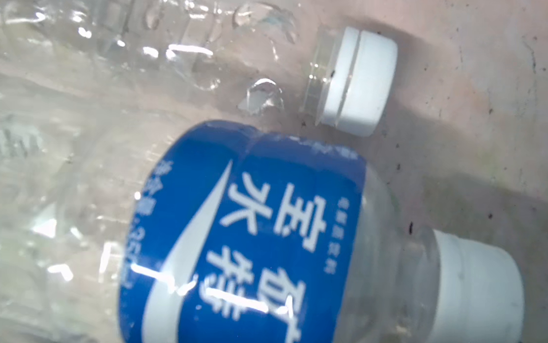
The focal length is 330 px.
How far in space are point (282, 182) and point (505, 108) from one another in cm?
10.3

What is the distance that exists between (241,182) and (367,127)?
0.236 feet

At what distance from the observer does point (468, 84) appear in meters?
0.119

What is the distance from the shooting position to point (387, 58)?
11.6 centimetres

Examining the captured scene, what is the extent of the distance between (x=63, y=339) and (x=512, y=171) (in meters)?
0.183

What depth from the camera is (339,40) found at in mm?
125

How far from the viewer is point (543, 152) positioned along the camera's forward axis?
0.366 ft

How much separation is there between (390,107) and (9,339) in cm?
17.2

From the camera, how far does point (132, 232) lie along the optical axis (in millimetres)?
66

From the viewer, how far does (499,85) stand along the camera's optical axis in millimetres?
117

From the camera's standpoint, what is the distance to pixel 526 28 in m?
0.117

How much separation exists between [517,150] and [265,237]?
10.9 cm

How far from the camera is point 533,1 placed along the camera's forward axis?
0.117 meters

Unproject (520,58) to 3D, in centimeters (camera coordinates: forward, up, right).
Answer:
(11.6, 4.2, 9.7)

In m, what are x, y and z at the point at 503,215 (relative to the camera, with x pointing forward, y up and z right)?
(0.113, -0.015, 0.086)

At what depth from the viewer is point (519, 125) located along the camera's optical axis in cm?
11.4

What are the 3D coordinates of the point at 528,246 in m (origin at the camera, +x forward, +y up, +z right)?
(0.110, -0.026, 0.094)
